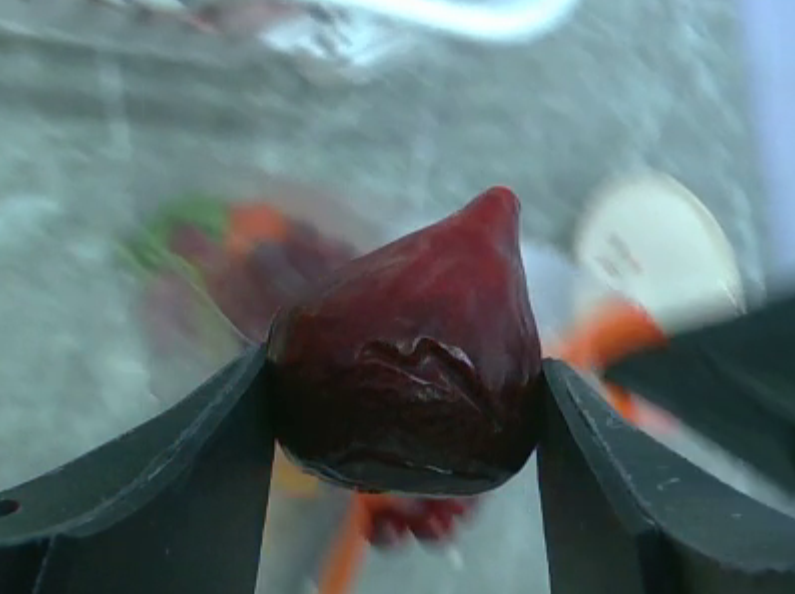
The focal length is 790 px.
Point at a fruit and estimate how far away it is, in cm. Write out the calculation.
Location: (403, 375)
Opposite edges: (272, 371), (535, 334)
Size in the image = √((535 - 272)² + (371 - 334)²) = 266 px
Real size ≈ 4.5 cm
Depth = focal length · real size / size in the image = 790 · 4.5 / 266 = 13.4 cm
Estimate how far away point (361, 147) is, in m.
0.490
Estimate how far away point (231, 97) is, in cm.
44.1
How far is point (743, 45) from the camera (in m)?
0.780
